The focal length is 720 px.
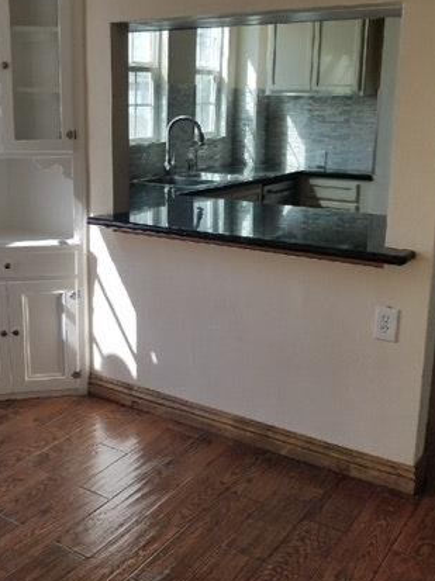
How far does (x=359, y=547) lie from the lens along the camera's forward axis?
2465 millimetres

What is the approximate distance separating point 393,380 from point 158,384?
3.69 ft

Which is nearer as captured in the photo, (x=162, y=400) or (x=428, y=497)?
(x=428, y=497)

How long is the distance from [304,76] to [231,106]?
74 centimetres

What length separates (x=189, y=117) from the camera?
550 centimetres

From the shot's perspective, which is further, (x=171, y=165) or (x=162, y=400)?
(x=171, y=165)

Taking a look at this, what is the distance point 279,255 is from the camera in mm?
2887

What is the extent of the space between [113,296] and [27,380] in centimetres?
59

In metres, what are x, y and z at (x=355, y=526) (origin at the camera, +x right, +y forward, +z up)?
(0.48, 2.58, -0.83)

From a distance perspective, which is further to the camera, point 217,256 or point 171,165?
point 171,165

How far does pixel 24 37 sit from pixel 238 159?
343cm

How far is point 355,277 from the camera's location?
2733 mm

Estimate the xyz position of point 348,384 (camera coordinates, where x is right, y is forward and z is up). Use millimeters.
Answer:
(507, 2845, -366)

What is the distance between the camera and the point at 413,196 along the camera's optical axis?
2564 mm

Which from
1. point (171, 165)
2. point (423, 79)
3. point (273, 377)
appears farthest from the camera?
point (171, 165)

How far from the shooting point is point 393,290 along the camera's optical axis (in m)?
2.67

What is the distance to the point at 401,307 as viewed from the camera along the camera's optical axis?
267 centimetres

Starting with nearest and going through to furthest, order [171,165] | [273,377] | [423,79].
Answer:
[423,79]
[273,377]
[171,165]

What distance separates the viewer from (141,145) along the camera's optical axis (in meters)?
5.23

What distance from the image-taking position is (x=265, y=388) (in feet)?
10.0

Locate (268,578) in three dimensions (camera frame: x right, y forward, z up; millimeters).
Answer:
(157, 2284, -901)

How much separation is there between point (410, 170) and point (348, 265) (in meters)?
0.41

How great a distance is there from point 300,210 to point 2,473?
182 cm
